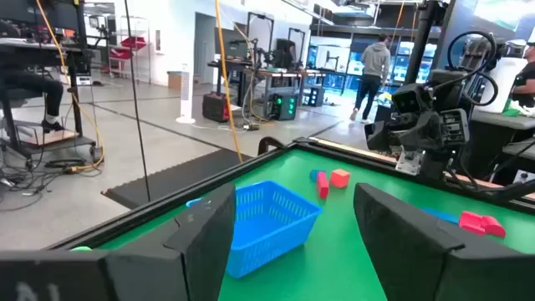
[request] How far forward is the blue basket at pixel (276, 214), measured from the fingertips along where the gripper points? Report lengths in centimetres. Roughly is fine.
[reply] 27
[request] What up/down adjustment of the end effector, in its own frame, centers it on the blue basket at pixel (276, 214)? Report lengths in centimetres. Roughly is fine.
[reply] down: 18
